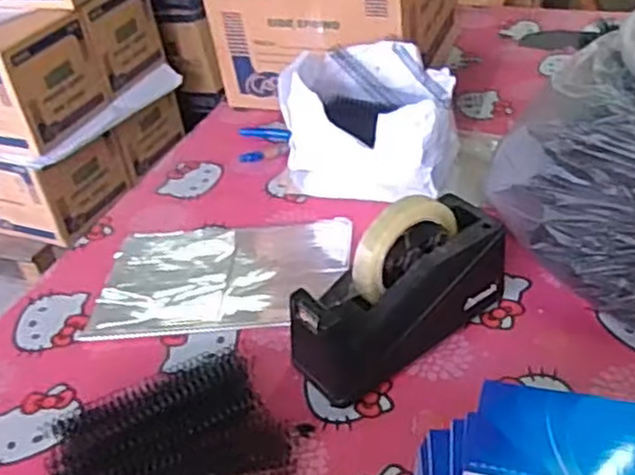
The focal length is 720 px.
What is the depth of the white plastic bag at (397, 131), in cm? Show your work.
Endpoints: (283, 121), (455, 121)
Actual size ~ 20.5 cm
Apparent size = 455 - 283 = 172 px
Distance from the camera = focal length * actual size / apparent size = 720 * 20.5 / 172 = 85.8 cm
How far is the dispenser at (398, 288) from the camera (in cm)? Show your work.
Endpoints: (295, 368), (499, 222)
Actual size ~ 22.0 cm
Apparent size = sqrt((499 - 295)**2 + (368 - 222)**2) = 251 px
Distance from the camera = focal length * actual size / apparent size = 720 * 22.0 / 251 = 63.1 cm
